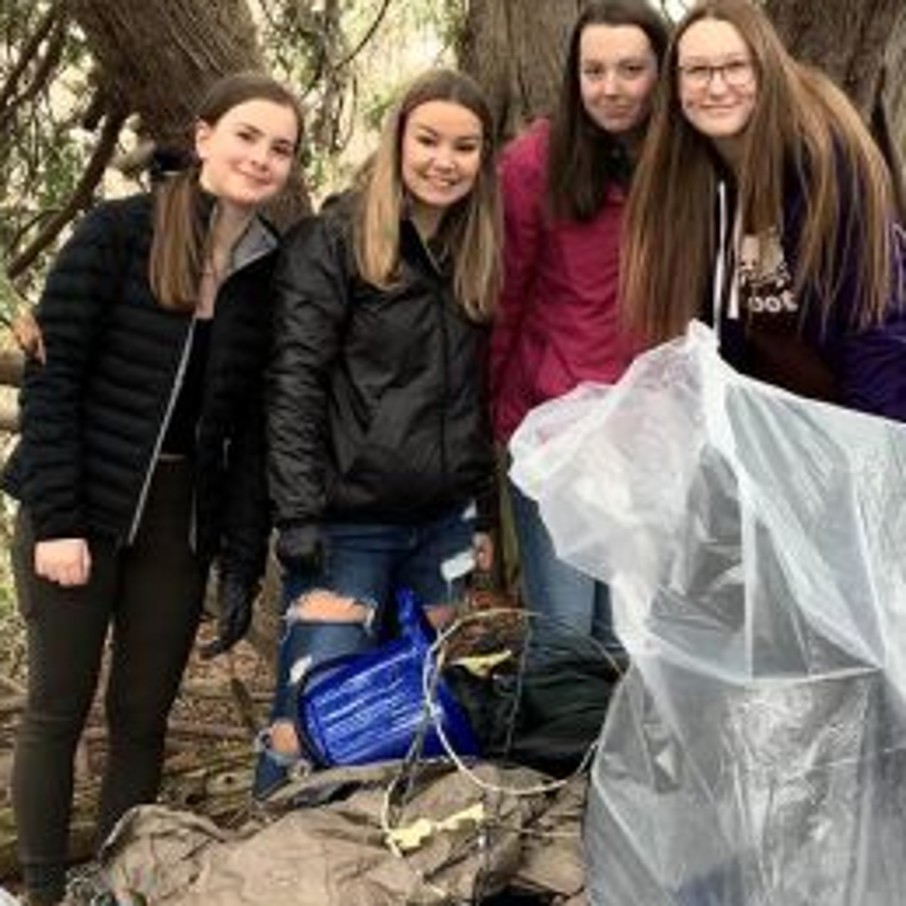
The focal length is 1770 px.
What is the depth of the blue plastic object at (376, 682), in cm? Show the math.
Endpoints: (407, 591), (464, 758)
Actual span ≈ 29.3 cm
Span in the image = √((464 − 407)² + (758 − 591)²) = 176 px
Depth = focal length × actual span / span in the image = 1770 × 29.3 / 176 = 294.7 cm
